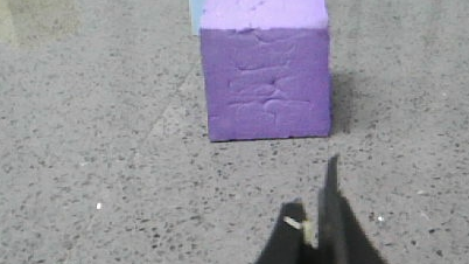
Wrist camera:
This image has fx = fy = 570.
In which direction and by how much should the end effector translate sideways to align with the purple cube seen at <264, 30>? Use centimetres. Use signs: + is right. -2.2
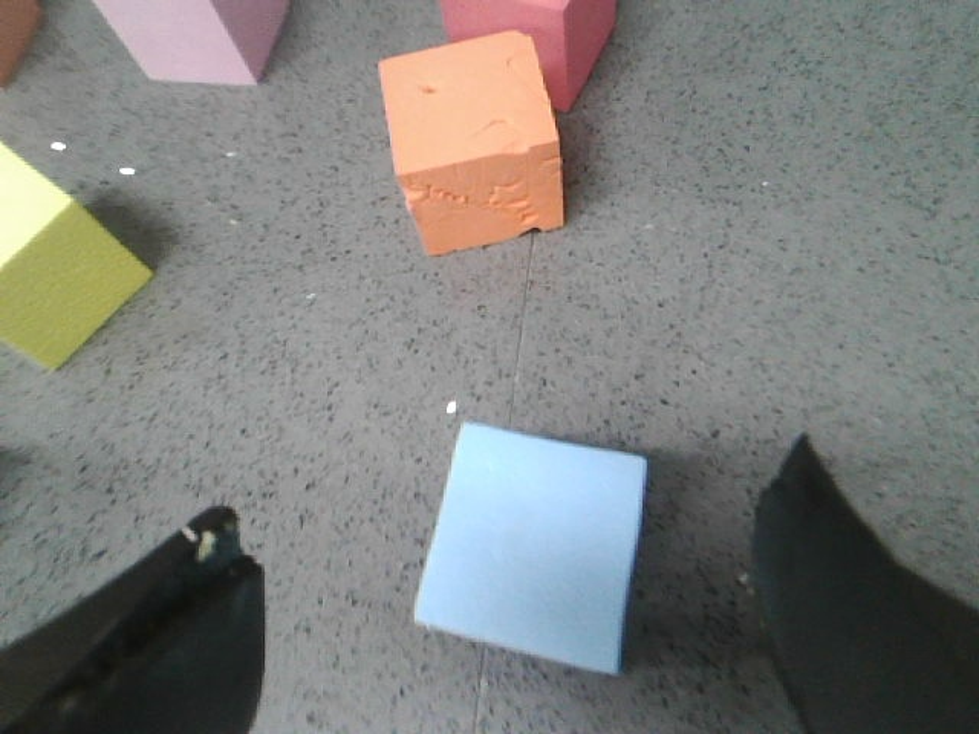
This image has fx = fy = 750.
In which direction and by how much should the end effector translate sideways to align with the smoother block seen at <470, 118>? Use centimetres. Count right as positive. -1.0
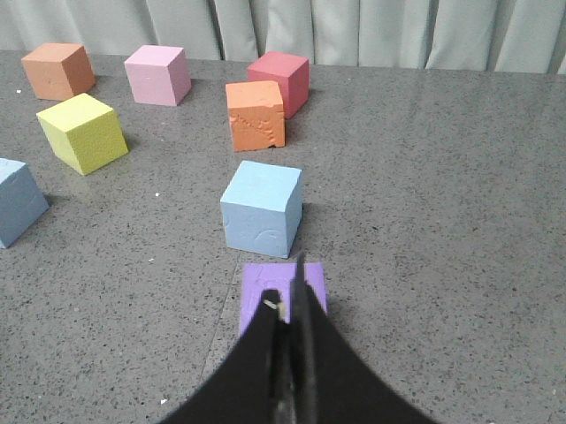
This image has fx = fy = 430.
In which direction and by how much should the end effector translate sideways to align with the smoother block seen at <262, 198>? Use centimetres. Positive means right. -2.0
